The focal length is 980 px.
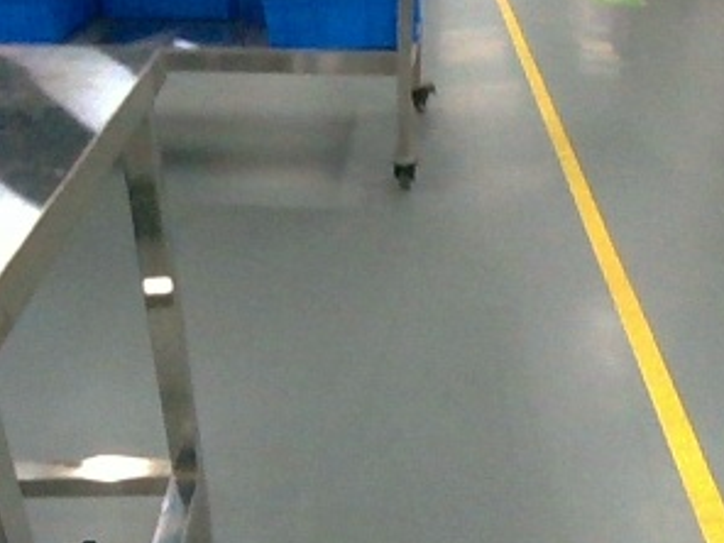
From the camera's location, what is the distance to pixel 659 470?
1672mm

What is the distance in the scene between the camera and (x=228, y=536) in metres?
1.535

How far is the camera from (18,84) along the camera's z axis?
40.47 inches

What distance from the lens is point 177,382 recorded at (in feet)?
4.257

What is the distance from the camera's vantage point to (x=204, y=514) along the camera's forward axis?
1.430 metres
